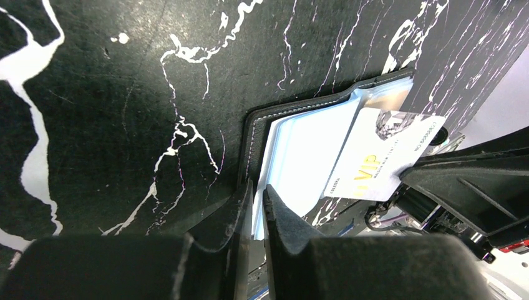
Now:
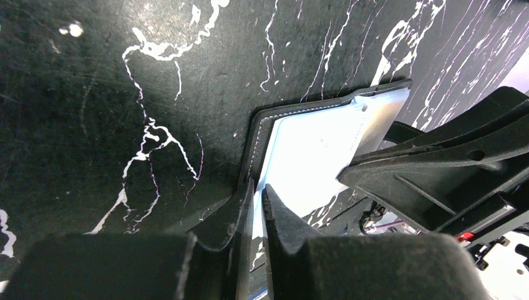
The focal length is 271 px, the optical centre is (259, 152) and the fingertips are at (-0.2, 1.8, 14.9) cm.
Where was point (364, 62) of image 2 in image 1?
[372, 61]
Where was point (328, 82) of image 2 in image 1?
[338, 80]
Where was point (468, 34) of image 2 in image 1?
[470, 31]
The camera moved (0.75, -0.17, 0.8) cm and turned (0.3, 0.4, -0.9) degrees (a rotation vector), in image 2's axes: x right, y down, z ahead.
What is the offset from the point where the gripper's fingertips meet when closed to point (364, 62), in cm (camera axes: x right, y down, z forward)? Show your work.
Same point in image 1: (372, 61)
Lens distortion: small
With the camera's turn undone = (372, 61) rotated by (-0.3, -0.4, 0.9) degrees = (371, 65)
Disparity in x = 371 - 364 = 7 px, too small to triangulate
Depth by eye ≈ 15.6 cm
Right of the camera = (x - centre x) · depth / focal length = (364 - 259) · 15.6 / 271 = 6.0 cm
Down from the camera = (y - centre y) · depth / focal length = (62 - 152) · 15.6 / 271 = -5.2 cm
From the fingertips = (right, down, depth) - fingertips = (6.0, -5.2, 15.6) - (-0.2, 1.8, 14.9) = (6.2, -7.0, 0.7) cm
Would the fingertips close on that exact spot? no
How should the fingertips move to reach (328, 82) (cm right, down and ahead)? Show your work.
Same point in image 1: (338, 80)
Lens distortion: small
With the camera's turn undone = (338, 80) rotated by (-0.3, -0.4, 0.9) degrees = (337, 83)
Disparity in x = 337 - 328 = 9 px, too small to triangulate
Depth by eye ≈ 14.5 cm
Right of the camera = (x - centre x) · depth / focal length = (328 - 259) · 14.5 / 271 = 3.7 cm
Down from the camera = (y - centre y) · depth / focal length = (82 - 152) · 14.5 / 271 = -3.7 cm
From the fingertips = (right, down, depth) - fingertips = (3.7, -3.7, 14.5) - (-0.2, 1.8, 14.9) = (3.9, -5.5, -0.4) cm
Would the fingertips close on that exact spot? no
